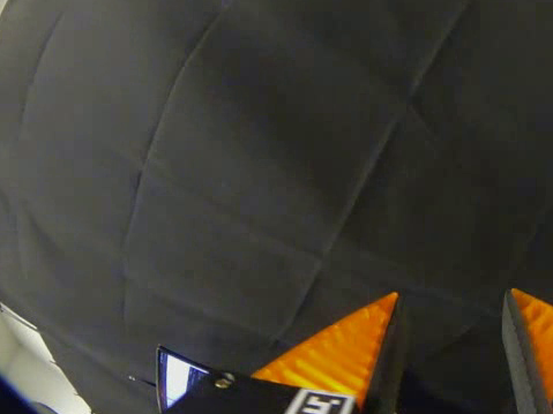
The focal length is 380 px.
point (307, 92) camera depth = 61.7 centimeters
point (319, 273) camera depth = 73.2 centimeters
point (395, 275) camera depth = 70.1 centimeters
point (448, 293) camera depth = 69.3 centimeters
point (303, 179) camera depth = 66.9 centimeters
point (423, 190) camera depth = 62.7 centimeters
